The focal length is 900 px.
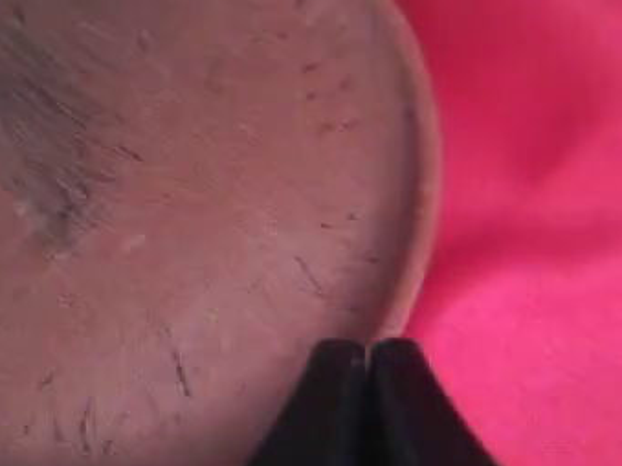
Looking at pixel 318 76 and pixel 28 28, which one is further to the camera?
pixel 28 28

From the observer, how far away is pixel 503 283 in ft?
0.609

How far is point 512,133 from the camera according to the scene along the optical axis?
7.41 inches

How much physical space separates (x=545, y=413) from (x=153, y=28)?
0.404ft

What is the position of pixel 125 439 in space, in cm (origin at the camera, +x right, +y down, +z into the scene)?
(-3.8, 4.3, 19.7)

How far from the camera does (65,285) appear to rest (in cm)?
20.9

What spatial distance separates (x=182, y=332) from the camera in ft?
0.652

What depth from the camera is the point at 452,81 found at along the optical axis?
7.59 inches

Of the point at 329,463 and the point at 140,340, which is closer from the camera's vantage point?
the point at 329,463

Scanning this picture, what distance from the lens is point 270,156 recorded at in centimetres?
20.0

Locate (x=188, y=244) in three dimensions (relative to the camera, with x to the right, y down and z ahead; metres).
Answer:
(-0.027, 0.002, 0.202)

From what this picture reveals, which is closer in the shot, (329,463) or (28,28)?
(329,463)

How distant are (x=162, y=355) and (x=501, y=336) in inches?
2.84

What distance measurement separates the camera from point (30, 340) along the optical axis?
0.683 feet

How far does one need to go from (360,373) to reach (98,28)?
141mm

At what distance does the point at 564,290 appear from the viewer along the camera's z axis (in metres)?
0.182

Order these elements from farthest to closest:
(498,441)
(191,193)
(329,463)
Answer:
1. (191,193)
2. (498,441)
3. (329,463)

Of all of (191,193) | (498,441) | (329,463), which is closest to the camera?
(329,463)

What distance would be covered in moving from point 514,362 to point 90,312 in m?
0.093

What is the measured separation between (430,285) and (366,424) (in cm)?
9.2

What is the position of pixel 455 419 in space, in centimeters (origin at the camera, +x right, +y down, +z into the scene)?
(1.5, 1.9, 9.6)

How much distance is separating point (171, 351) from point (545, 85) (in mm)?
98

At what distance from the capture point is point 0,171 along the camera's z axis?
21.8 centimetres
